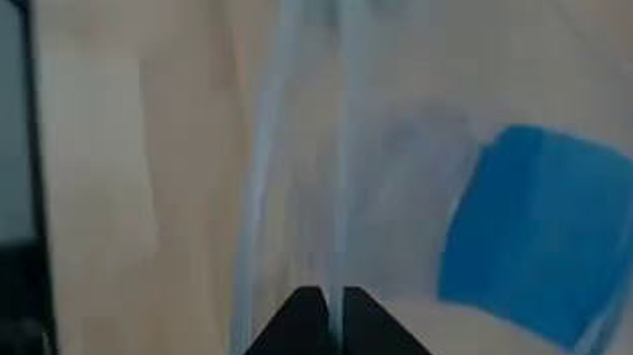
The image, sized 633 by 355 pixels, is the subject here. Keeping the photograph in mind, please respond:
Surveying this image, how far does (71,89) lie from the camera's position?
19.09 inches

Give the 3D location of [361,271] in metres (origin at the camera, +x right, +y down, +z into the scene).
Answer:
(0.022, 0.047, 0.326)

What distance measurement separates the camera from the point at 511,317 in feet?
0.934

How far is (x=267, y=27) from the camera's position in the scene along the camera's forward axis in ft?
1.255

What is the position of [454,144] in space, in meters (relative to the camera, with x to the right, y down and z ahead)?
(0.063, -0.015, 0.310)

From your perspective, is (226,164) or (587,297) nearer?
(587,297)

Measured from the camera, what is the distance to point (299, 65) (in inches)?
14.38

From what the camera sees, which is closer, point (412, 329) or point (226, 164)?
point (412, 329)

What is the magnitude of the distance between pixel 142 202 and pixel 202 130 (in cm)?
6.8

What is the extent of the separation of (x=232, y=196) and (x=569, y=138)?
0.185 meters

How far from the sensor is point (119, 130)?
17.57 inches

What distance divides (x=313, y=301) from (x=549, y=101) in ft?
0.736

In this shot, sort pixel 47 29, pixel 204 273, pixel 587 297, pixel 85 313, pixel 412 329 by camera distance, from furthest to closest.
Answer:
pixel 47 29, pixel 85 313, pixel 204 273, pixel 412 329, pixel 587 297

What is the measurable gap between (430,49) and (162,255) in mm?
207

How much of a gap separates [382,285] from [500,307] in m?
0.058

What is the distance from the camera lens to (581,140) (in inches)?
11.01

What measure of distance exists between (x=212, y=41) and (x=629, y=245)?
0.856ft

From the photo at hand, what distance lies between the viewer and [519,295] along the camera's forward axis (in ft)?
0.930

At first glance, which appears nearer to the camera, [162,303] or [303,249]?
[303,249]

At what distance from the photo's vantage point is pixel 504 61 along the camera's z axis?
30.3cm

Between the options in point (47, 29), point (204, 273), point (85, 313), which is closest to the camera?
point (204, 273)

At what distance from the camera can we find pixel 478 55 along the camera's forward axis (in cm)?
31.0

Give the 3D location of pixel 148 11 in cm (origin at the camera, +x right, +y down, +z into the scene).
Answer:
(-11.7, -11.5, 44.6)
